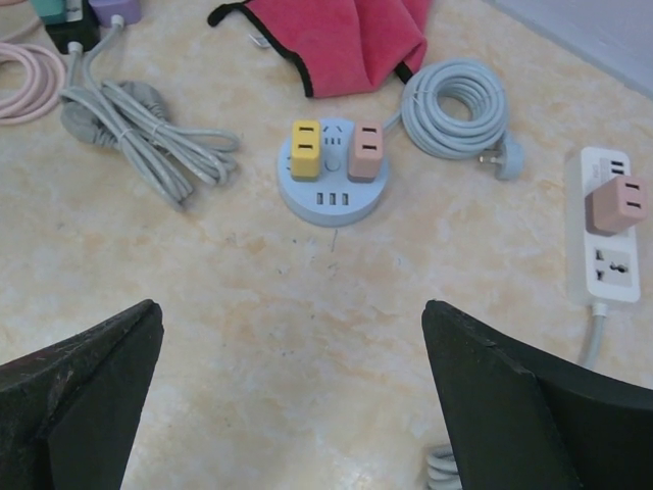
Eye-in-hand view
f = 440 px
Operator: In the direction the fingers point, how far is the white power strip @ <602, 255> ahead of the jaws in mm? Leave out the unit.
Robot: 175
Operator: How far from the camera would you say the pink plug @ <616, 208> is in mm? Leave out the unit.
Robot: 375
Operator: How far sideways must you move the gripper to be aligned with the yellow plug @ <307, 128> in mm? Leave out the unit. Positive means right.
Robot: 6
